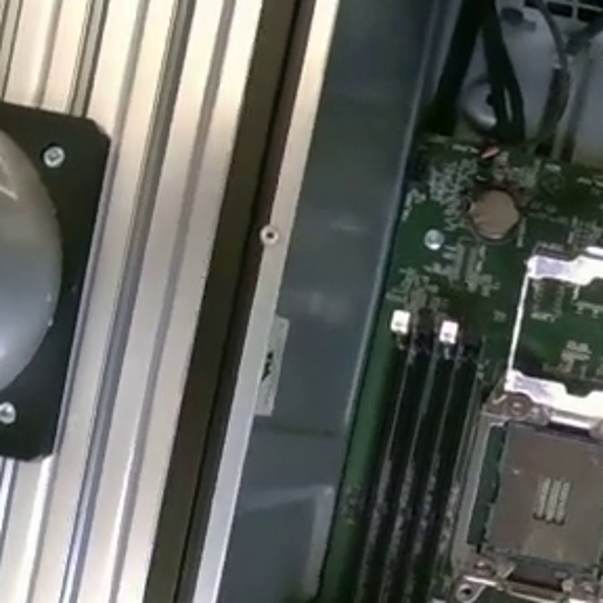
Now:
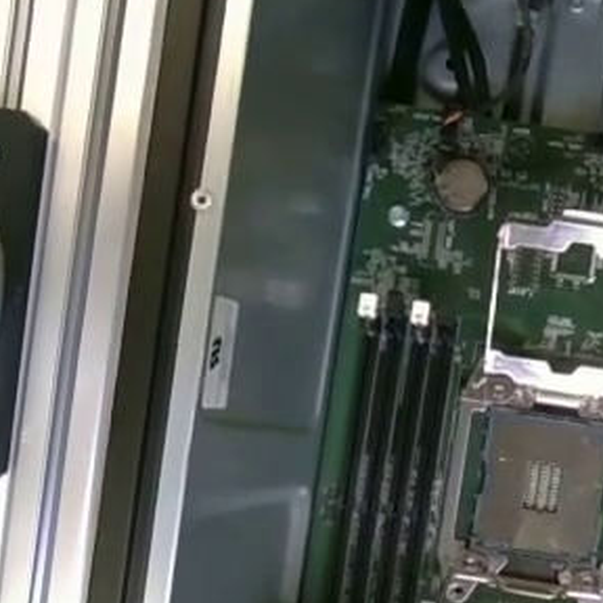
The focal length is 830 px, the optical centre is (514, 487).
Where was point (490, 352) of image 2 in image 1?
[512, 372]
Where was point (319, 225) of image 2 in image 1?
[361, 246]
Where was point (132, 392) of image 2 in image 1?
[198, 400]
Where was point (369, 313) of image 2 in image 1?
[401, 328]
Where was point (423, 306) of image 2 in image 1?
[452, 326]
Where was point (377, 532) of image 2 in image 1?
[395, 533]
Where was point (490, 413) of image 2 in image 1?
[508, 428]
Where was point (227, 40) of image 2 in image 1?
[301, 96]
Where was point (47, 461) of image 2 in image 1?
[89, 446]
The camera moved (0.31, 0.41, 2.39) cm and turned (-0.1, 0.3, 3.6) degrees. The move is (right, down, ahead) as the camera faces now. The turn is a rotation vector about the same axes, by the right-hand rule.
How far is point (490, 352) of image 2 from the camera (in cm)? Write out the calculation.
Same point in image 1: (512, 372)
Lens distortion: small
Without the rotation = (512, 372) rotated by (0.1, -0.3, -3.6) degrees = (500, 371)
Parallax in y = 371 - 352 = 19 px
Pixels from centre = 371 - 487 = -116 px
Depth = (focal length * move down - pixels from centre * move ahead) / parallax = (830 * 0.41 - (-116) * 2.39) / 19 = (340.3 - (-277.24)) / 19 = 617.54 / 19 = 32.5 cm
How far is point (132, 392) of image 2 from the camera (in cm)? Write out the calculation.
Same point in image 1: (198, 400)
Lens distortion: small
Without the rotation = (198, 400) rotated by (0.1, -0.3, -3.6) degrees = (188, 419)
Parallax in x = 188 - 132 = 56 px
Pixels from centre = 188 - 514 = -326 px
Depth = (focal length * move right - pixels from centre * move ahead) / parallax = (830 * 0.31 - (-326) * 2.39) / 56 = (257.3 - (-779.14)) / 56 = 1036.44 / 56 = 18.5 cm
